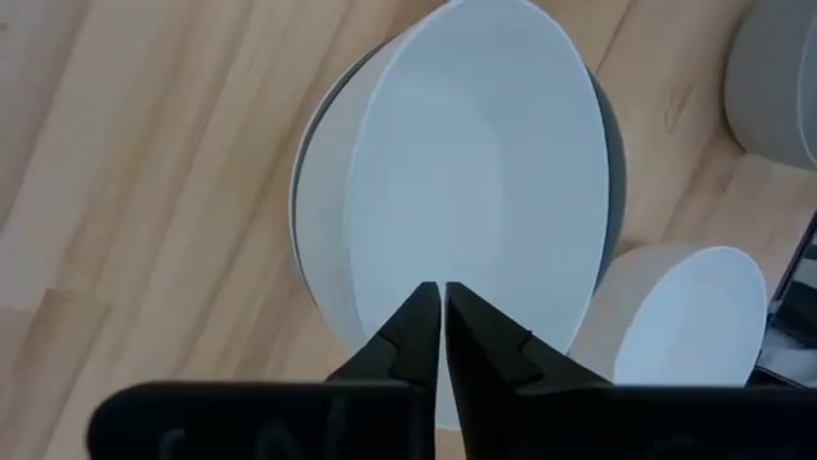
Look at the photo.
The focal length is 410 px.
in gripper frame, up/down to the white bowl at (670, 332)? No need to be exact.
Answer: The up/down offset of the white bowl at (670, 332) from the tool axis, in the tool frame, is 148 mm down.
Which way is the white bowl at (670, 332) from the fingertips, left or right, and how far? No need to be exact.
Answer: Seen from the wrist camera, the white bowl at (670, 332) is offset from the fingertips by 216 mm to the right.
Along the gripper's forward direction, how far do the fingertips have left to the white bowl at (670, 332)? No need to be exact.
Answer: The fingertips would draw level with the white bowl at (670, 332) after a forward move of 212 mm.
